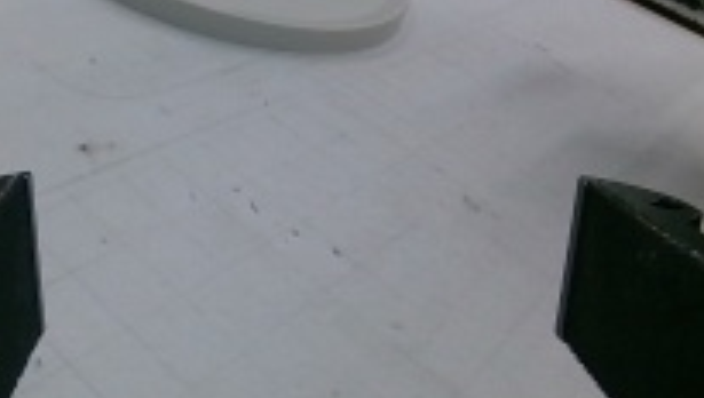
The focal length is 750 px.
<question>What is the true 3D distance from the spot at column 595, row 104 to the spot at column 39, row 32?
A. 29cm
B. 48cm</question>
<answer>A. 29cm</answer>
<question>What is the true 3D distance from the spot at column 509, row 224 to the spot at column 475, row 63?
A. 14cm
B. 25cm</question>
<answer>A. 14cm</answer>
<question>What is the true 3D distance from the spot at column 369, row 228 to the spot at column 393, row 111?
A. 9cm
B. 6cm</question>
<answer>A. 9cm</answer>
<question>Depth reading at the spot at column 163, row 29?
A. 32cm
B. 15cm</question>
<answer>A. 32cm</answer>
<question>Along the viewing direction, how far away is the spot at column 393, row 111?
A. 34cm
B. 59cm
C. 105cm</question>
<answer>A. 34cm</answer>
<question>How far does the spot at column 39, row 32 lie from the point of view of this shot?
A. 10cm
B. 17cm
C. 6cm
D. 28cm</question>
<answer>D. 28cm</answer>
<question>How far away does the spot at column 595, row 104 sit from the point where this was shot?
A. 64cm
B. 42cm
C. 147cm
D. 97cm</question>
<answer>B. 42cm</answer>
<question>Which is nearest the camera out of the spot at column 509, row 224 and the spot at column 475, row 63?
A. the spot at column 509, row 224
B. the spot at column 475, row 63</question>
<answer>A. the spot at column 509, row 224</answer>
